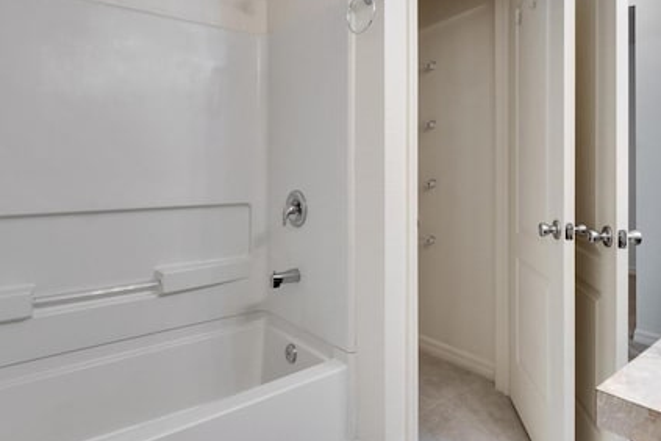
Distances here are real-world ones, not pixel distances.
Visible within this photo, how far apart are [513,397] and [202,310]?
4.82ft

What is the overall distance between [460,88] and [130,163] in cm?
167

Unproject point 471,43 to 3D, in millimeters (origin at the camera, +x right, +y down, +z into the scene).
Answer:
(764, -962, 2243)

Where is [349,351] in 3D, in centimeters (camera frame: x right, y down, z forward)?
(8, 48, 172)

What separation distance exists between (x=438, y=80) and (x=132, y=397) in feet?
7.04

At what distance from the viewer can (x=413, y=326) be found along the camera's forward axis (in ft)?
5.42

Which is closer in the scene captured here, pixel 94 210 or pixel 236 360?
pixel 94 210

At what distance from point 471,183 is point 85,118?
182 cm

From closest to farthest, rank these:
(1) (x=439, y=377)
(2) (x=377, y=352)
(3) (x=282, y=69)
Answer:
(2) (x=377, y=352) < (3) (x=282, y=69) < (1) (x=439, y=377)

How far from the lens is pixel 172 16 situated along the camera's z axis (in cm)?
191

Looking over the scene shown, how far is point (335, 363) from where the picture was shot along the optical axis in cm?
173

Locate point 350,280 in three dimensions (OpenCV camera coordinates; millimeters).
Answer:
(84, 220, 1692)

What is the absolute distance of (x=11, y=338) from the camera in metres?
1.71

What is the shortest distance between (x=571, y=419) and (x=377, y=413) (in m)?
0.64

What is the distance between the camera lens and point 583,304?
1561 millimetres

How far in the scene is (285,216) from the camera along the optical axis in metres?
1.96

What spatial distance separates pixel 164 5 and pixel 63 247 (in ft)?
3.50

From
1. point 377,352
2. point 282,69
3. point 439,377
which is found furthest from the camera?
point 439,377

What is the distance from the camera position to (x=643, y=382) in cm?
49

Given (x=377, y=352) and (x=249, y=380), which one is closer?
(x=377, y=352)

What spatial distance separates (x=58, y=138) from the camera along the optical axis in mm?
1717

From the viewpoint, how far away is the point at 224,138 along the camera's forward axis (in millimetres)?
2078
